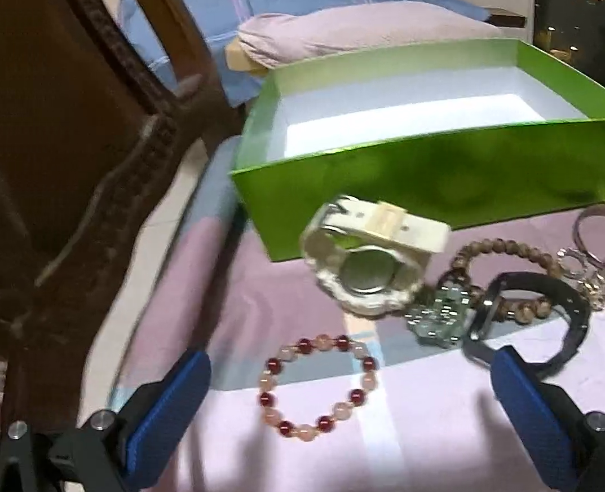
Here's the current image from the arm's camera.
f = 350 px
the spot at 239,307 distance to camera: 0.209 meters
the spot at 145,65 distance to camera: 0.205 meters
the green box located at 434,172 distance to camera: 0.180 meters
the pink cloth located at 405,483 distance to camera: 0.117 meters
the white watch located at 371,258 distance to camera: 0.185 meters
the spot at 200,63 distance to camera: 0.283 meters
